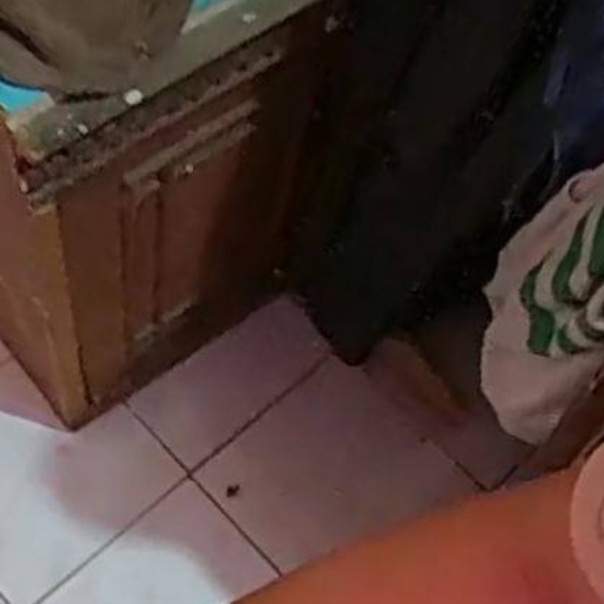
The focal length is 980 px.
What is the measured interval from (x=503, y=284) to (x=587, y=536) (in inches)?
22.64

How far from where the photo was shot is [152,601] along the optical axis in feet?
4.081

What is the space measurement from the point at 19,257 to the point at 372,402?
0.537 meters

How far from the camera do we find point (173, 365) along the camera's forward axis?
138.1 cm

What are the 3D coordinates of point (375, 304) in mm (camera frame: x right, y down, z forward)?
(90, 7, 1262)

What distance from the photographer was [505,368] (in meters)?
0.876

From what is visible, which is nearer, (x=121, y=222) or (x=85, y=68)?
(x=85, y=68)

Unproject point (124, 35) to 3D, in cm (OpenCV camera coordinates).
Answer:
(-14.0, -20.5, 78.2)

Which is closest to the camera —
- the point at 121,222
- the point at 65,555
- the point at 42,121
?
the point at 42,121

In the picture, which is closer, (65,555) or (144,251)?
(144,251)

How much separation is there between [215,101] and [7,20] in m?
0.217

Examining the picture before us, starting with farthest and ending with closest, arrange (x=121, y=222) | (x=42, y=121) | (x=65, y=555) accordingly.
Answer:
1. (x=65, y=555)
2. (x=121, y=222)
3. (x=42, y=121)

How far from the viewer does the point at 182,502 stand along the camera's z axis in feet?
4.281

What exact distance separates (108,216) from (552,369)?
47.6cm

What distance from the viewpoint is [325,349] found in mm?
1351

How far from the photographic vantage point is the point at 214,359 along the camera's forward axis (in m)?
1.364

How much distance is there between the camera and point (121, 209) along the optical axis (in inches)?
40.41

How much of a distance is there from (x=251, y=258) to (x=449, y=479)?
42.7 cm

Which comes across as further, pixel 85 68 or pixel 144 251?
pixel 144 251

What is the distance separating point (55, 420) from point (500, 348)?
70.9 cm

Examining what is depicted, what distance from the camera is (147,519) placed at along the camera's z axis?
128.2 cm

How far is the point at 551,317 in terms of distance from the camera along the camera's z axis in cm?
82.1

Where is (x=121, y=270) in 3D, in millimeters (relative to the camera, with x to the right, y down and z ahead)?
(-211, -36, 1137)
